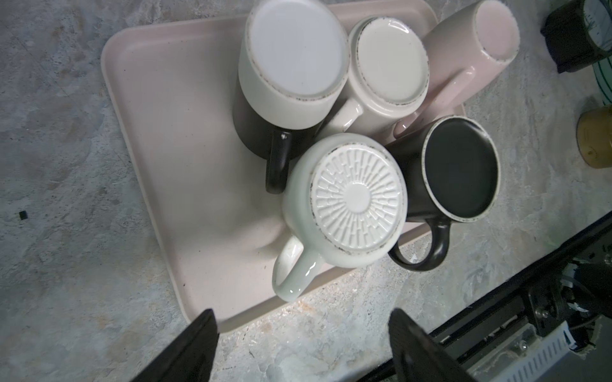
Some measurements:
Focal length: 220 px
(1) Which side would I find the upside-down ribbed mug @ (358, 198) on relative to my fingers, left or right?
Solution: right
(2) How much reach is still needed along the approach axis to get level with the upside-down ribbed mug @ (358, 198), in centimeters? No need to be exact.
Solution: 7cm
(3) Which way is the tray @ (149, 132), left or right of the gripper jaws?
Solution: left
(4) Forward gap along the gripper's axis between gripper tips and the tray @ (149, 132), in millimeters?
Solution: 140mm
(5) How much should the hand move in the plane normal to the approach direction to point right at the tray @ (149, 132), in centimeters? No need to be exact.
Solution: left 14cm / up 5cm
